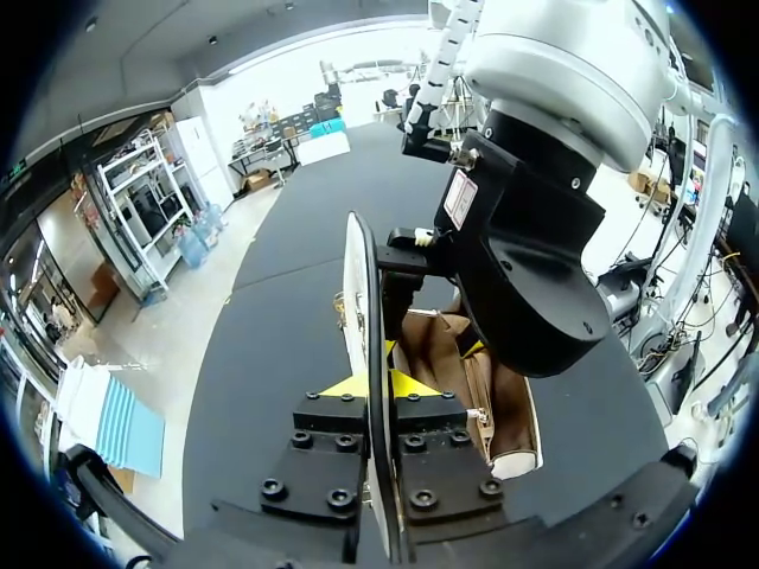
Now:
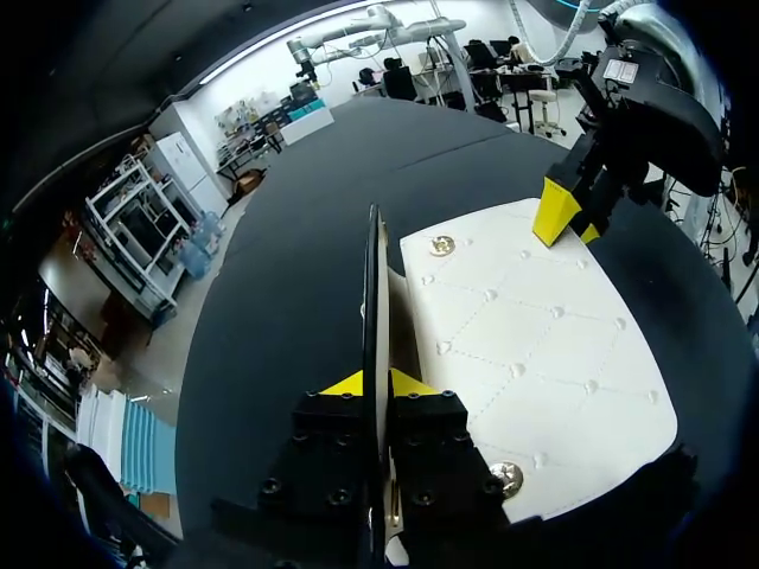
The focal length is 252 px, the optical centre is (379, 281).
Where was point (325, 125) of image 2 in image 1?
[340, 152]
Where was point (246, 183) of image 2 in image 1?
[254, 181]
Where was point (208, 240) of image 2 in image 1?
[208, 232]
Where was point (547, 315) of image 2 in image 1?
hidden
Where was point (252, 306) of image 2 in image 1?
[260, 346]
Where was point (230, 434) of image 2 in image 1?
[239, 444]
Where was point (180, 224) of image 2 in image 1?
[184, 210]
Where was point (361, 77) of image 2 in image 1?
[384, 98]
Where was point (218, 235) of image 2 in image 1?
[219, 229]
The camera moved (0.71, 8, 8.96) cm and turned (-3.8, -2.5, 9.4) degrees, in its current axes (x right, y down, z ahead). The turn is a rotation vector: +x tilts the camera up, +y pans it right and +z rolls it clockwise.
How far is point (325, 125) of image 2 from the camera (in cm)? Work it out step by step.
Same point in image 1: (340, 152)
Lens distortion: too large to triangulate
Depth by eye ≈ 119.6 cm
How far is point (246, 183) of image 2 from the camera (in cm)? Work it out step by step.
Same point in image 1: (254, 181)
Lens distortion: too large to triangulate
Depth by eye ≈ 412.5 cm
